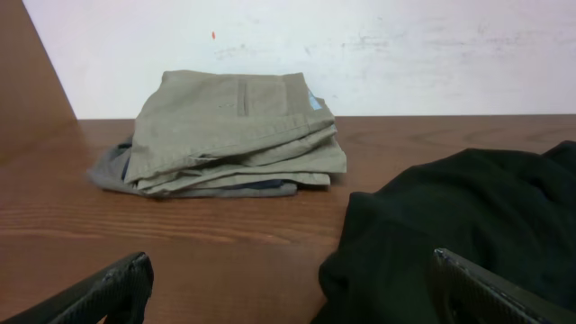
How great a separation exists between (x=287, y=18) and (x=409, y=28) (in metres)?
0.219

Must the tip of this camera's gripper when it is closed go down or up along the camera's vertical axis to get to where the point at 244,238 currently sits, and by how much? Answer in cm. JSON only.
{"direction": "down", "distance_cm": 5.3}

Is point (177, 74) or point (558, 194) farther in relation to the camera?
point (177, 74)

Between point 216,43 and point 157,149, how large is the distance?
0.958 ft

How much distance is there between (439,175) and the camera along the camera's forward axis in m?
0.329

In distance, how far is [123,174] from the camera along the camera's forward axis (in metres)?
0.402

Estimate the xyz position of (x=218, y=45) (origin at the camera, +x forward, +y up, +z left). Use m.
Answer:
(0.557, 0.224, 0.138)

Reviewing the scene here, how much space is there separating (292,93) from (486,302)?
445 mm

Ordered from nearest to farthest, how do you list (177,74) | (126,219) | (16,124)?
1. (126,219)
2. (177,74)
3. (16,124)

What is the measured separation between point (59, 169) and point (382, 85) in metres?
0.598

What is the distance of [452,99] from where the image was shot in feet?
1.907

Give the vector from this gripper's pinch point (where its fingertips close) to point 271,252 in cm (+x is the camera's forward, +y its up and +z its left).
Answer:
(22.0, -6.3, 1.9)

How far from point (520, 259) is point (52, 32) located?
801 millimetres

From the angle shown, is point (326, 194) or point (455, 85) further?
point (455, 85)

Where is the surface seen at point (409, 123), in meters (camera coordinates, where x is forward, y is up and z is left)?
(0.570, 0.076, -0.234)

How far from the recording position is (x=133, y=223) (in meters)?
0.363

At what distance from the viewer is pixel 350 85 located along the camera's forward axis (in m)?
0.580

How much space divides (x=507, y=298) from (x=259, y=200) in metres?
0.338

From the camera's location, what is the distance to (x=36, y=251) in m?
0.331

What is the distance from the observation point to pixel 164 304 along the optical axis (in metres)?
0.268

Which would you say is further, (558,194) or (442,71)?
(442,71)

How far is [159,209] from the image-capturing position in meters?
0.384

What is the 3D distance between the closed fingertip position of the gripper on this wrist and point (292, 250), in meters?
0.229

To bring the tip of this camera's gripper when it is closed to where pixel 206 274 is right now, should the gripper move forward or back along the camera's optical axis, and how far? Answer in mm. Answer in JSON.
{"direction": "forward", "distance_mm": 200}

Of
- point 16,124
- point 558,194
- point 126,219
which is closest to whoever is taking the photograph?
point 558,194

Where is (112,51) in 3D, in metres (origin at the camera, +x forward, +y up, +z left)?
(0.575, 0.220, 0.354)

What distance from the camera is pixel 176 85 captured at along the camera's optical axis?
0.468m
